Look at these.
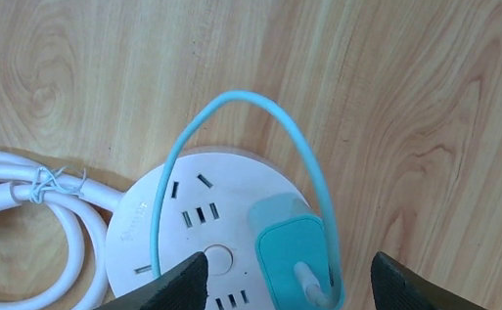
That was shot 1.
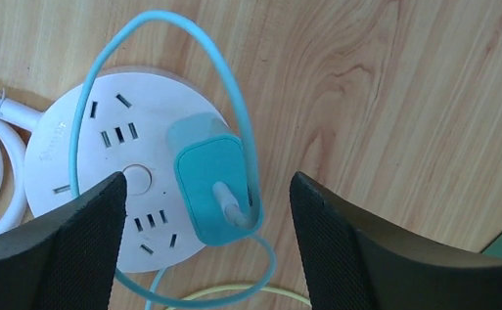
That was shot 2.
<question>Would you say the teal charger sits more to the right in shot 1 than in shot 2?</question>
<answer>yes</answer>
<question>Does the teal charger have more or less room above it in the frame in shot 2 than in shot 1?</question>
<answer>less</answer>
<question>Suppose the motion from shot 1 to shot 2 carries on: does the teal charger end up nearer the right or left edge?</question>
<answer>left</answer>
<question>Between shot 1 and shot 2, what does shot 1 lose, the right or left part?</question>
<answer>right</answer>
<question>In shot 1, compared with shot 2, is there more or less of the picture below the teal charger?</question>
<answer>less</answer>
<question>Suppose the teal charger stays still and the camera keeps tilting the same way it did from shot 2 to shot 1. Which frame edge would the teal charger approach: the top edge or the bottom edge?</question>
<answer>the bottom edge</answer>
